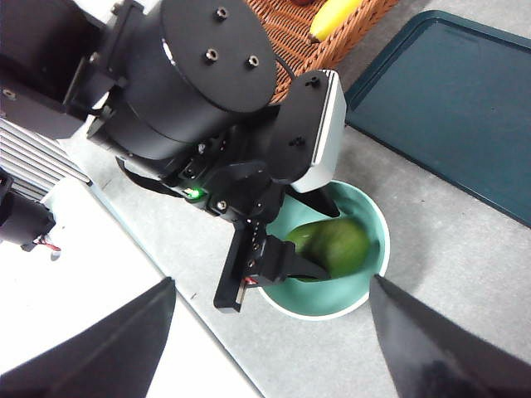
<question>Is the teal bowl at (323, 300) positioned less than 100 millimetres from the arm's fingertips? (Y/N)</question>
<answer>N</answer>
